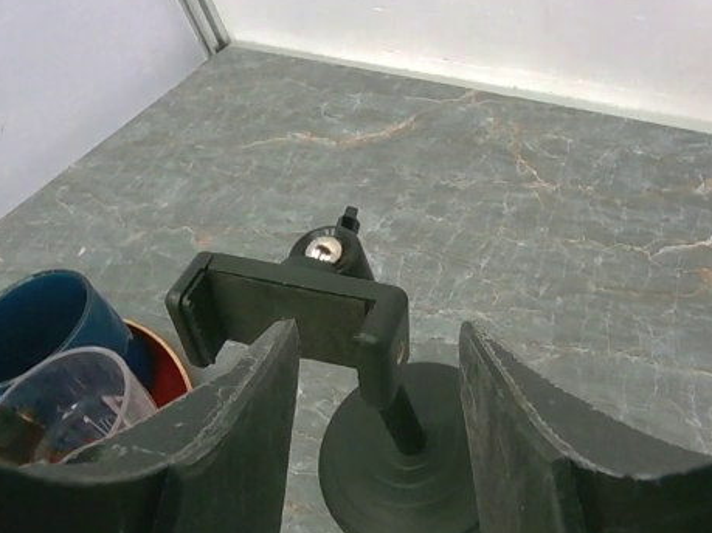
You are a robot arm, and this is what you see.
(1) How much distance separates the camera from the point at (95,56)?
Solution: 29.1 inches
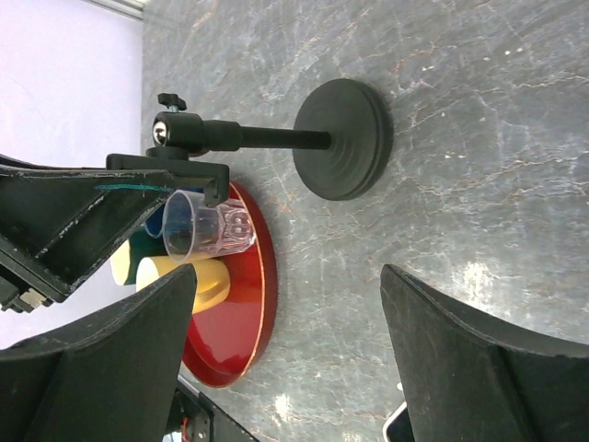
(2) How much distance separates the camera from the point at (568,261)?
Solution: 8.6 inches
